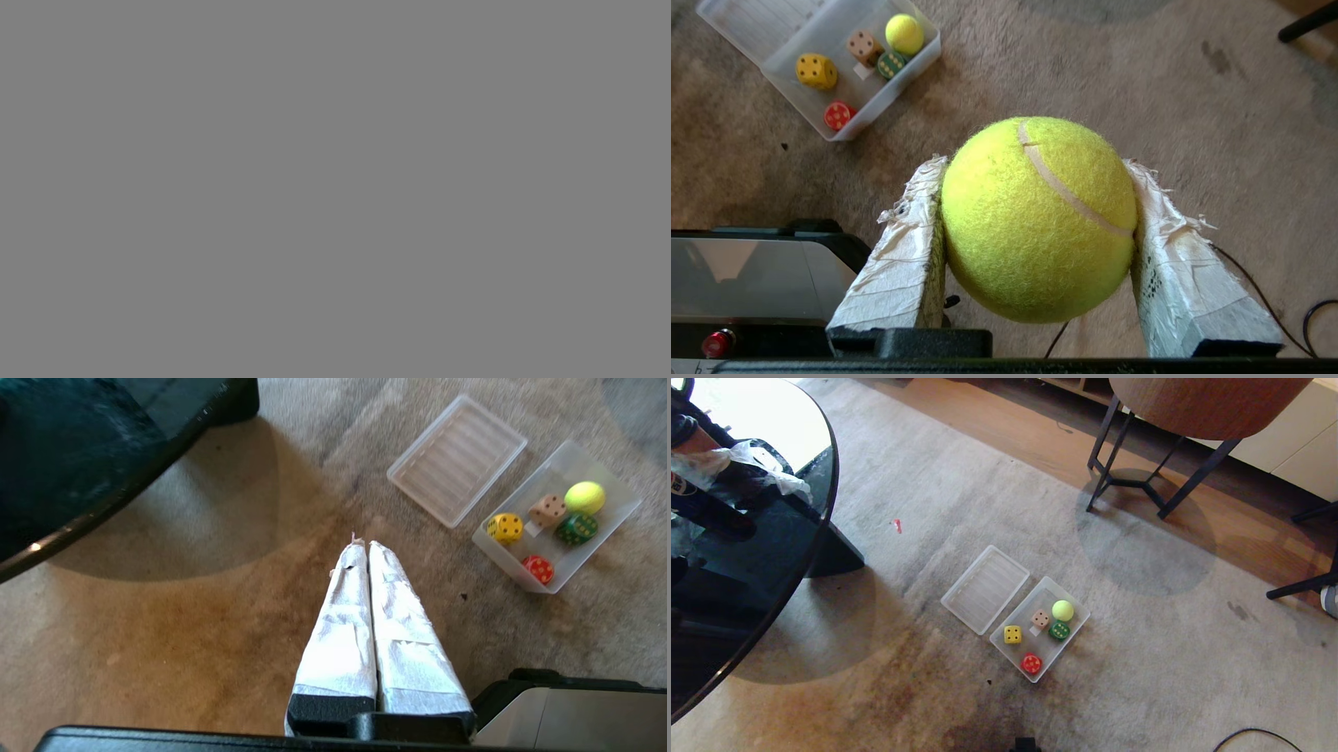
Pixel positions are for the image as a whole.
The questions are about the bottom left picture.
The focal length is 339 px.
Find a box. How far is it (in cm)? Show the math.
Pixel: (619, 508)
Edge pixels: (504, 572), (605, 466)
Size in the image = √((605 − 504)² + (572 − 466)²) = 146 px
Physical size ≈ 27.8 cm
Distance from the camera = focal length × physical size / size in the image = 339 × 27.8 / 146 = 64.5 cm
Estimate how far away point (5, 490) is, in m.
0.258
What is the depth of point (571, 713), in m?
0.407
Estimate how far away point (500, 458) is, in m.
0.733
